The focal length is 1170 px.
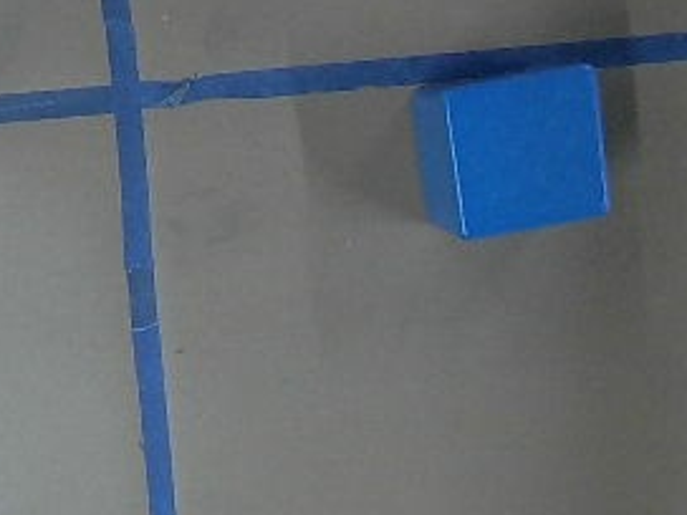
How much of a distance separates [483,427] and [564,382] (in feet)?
0.11

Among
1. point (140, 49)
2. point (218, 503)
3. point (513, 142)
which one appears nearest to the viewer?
point (513, 142)

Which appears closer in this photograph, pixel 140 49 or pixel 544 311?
pixel 140 49

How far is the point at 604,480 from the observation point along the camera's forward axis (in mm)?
468

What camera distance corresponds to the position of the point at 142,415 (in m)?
0.44

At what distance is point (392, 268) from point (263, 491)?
9.8 cm

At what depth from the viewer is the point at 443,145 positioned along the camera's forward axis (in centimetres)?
40.0

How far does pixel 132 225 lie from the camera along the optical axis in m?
0.43

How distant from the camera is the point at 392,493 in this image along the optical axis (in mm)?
456

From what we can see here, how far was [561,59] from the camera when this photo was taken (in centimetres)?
44.2

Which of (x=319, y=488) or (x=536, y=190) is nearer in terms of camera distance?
(x=536, y=190)

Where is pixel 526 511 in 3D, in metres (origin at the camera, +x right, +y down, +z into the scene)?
(0.071, 0.099, 0.465)

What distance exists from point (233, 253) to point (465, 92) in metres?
0.10

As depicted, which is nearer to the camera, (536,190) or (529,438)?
(536,190)

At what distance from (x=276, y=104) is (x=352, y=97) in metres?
0.03

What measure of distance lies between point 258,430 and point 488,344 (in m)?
0.09

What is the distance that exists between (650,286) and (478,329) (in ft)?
0.21

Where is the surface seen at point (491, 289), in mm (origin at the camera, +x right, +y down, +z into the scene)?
(54, 12, 450)

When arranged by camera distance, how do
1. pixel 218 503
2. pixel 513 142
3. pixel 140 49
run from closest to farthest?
pixel 513 142
pixel 140 49
pixel 218 503

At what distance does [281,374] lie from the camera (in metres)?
0.44

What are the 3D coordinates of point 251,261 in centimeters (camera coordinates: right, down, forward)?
(-3.4, 0.1, 43.5)

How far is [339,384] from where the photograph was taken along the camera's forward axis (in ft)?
1.46

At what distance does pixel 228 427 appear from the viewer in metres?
0.44
